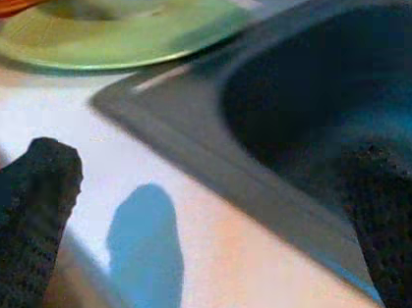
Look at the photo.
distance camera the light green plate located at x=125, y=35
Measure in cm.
34.3
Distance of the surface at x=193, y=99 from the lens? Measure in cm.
27.0
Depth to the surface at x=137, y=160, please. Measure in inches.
8.7
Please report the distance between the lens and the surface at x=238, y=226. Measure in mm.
184
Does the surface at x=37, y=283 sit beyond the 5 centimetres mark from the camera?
yes
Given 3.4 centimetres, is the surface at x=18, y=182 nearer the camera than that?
no
